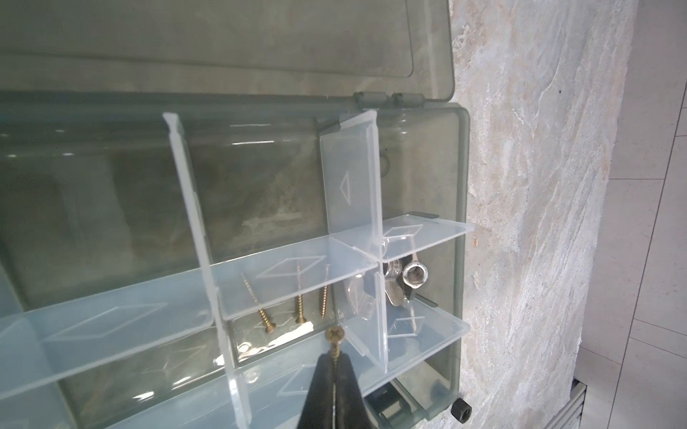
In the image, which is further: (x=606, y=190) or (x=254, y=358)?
(x=606, y=190)

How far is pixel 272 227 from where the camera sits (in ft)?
0.48

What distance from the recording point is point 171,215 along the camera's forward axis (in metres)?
0.12

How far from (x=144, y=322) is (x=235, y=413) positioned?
0.05 meters

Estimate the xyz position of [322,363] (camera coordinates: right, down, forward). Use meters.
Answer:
(-0.003, 0.044, 0.084)

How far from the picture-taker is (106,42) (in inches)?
3.97

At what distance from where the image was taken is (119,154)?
10.7 centimetres

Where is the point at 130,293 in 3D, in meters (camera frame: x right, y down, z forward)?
(-0.093, 0.028, 0.111)

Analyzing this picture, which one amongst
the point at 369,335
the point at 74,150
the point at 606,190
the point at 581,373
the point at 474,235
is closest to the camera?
the point at 74,150

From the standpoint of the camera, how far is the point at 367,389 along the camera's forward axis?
0.411 feet

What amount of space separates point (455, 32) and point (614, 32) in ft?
0.99

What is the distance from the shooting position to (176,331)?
8.0cm

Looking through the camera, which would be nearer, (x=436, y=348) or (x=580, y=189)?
(x=436, y=348)

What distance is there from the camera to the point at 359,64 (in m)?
0.15

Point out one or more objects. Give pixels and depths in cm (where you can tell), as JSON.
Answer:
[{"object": "case lid", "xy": [223, 37], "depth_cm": 11.9}, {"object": "thin brass screw", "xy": [335, 336]}]

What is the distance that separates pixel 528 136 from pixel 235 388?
13.30 inches

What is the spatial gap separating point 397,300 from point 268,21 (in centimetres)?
18.2

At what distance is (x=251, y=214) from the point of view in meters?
0.14
